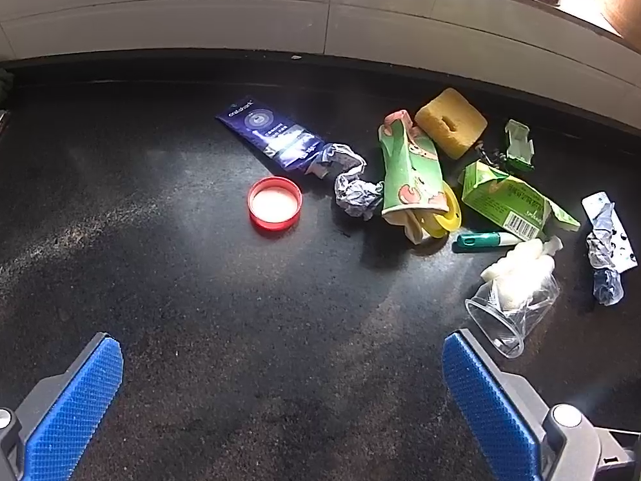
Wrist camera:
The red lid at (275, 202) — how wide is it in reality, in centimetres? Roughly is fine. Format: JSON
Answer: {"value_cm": 5}
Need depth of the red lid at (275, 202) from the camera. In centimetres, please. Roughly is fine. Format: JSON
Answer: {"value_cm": 39}
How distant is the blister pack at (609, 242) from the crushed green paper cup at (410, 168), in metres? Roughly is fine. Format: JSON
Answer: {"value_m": 0.29}
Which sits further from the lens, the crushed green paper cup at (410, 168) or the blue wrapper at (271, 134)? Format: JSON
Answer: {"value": "blue wrapper"}
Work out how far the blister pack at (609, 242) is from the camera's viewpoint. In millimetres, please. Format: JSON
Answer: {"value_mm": 348}
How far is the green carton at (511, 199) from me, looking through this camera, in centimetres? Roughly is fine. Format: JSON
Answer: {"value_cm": 36}
